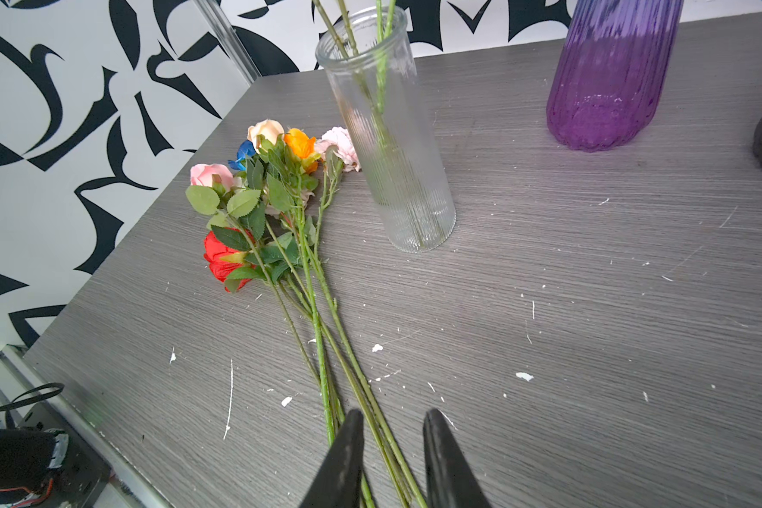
[request] Whether the leaf seen at 202,195 is to the gripper's right. True or false?
[reply] false
[request] How much does the wrist need to advance for the fingertips to be even with the leaf seen at 202,195?
[reply] The leaf seen at 202,195: 335 millimeters.
